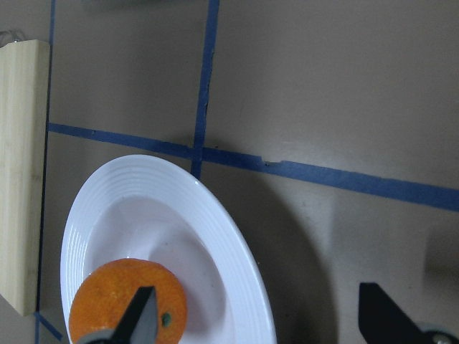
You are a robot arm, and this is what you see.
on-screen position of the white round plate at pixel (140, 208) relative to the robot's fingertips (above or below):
Above.
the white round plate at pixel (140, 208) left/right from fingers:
Left by 79 mm.
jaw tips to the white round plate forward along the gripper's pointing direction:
90 mm.
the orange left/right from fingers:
Left by 90 mm.
